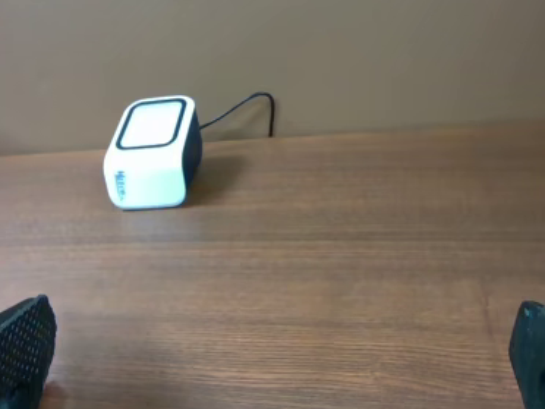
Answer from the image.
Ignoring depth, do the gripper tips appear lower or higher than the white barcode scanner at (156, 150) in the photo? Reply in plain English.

The gripper tips are lower in the photo.

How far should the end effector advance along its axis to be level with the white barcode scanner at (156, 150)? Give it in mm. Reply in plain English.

The white barcode scanner at (156, 150) lies ahead of the gripper tips, along the gripper axis, by 385 mm.

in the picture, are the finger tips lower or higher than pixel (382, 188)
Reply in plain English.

In the picture, the finger tips appear lower than pixel (382, 188).

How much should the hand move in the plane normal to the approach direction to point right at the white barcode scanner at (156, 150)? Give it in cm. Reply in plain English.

The in-plane displacement from the gripper axis to the white barcode scanner at (156, 150) amounts to 13.7 cm left and 14.0 cm down.

